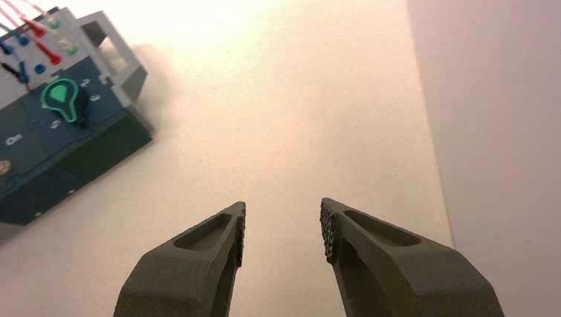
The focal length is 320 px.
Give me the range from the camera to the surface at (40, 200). Close to 37.7 cm.
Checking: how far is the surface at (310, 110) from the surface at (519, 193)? My estimate is 26.1 cm.
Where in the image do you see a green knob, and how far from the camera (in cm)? (61, 97), 35.1 cm
